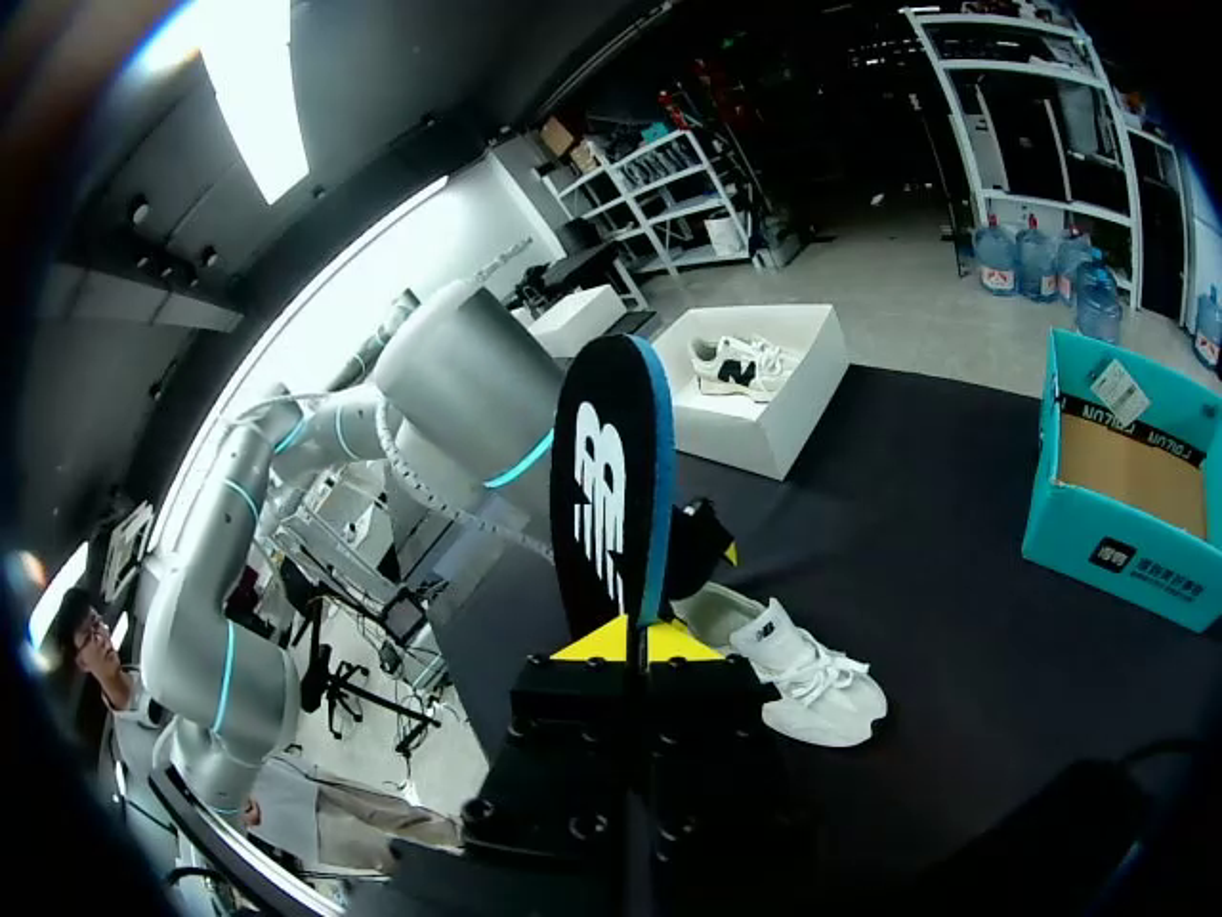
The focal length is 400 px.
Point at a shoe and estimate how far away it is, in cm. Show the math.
Position in the image: (732, 367)
Edges: (738, 393), (741, 339)
Span in the image = sqrt((741 - 738)^2 + (393 - 339)^2) = 54 px
Real span: about 11.0 cm
Distance from the camera = focal length * real span / span in the image = 400 * 11.0 / 54 = 81.5 cm
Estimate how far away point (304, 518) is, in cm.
141.6
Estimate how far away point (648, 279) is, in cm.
434.0
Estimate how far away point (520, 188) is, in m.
3.81
